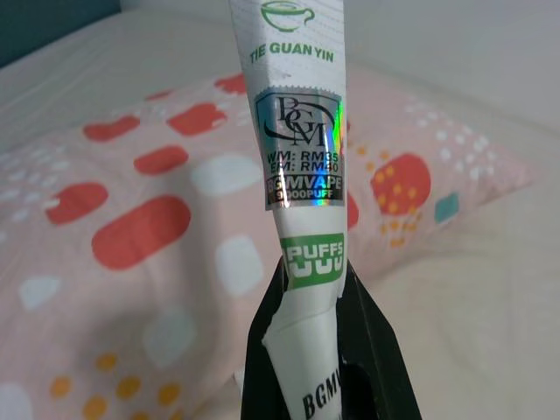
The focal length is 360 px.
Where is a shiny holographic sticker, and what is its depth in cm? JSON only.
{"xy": [300, 120], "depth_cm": 7.3}
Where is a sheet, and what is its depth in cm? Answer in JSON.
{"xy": [471, 308], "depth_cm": 41.3}
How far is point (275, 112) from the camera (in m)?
0.07
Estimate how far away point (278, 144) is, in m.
0.07
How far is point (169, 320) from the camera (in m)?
0.26
